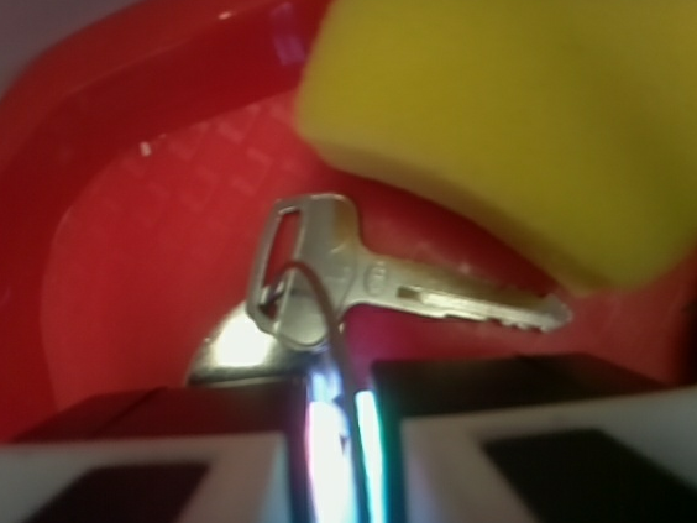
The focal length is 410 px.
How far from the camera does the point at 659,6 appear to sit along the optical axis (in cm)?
4.2

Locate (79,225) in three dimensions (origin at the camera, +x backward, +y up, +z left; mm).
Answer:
(-85, 8, 58)

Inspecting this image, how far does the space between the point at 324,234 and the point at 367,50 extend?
33 mm

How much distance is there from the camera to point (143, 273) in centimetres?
8.2

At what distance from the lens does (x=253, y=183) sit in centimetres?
7.9

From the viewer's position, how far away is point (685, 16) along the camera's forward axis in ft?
0.14

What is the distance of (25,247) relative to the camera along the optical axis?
8.2 centimetres

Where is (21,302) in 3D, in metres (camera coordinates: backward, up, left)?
(-0.082, -0.009, 0.070)

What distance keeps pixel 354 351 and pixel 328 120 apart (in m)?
0.04

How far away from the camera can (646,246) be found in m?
0.04

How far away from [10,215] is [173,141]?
3.7 centimetres

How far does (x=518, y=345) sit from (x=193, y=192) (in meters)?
0.07

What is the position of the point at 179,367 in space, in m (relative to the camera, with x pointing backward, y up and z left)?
(-0.080, -0.021, 0.034)

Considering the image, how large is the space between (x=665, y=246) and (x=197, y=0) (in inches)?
3.11

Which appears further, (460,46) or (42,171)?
(42,171)

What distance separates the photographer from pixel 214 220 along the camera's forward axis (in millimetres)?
80

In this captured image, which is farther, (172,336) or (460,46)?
(172,336)

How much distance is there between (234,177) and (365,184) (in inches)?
1.03

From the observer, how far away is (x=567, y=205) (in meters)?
0.05

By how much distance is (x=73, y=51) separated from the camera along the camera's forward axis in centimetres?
7.1

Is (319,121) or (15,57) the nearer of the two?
(319,121)
